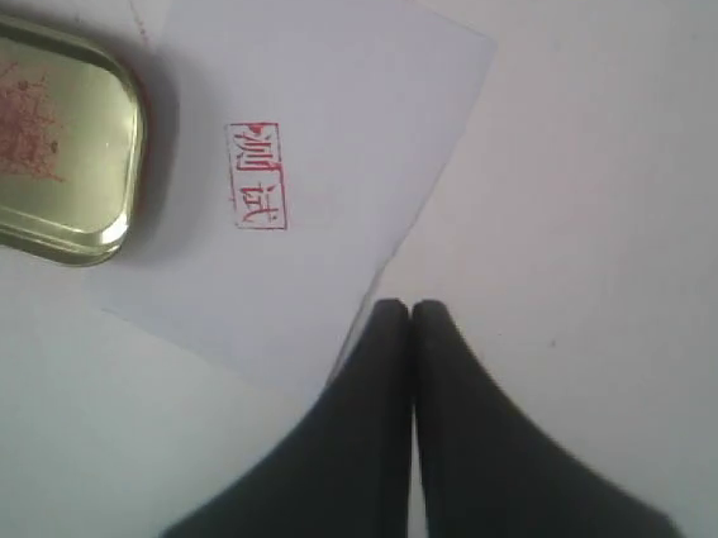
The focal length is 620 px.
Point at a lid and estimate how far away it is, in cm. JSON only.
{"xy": [63, 144], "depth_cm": 23.4}
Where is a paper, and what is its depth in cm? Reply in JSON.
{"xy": [317, 158], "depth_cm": 22.2}
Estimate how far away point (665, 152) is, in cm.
20.3
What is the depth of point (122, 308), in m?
0.248
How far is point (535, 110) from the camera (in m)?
0.207
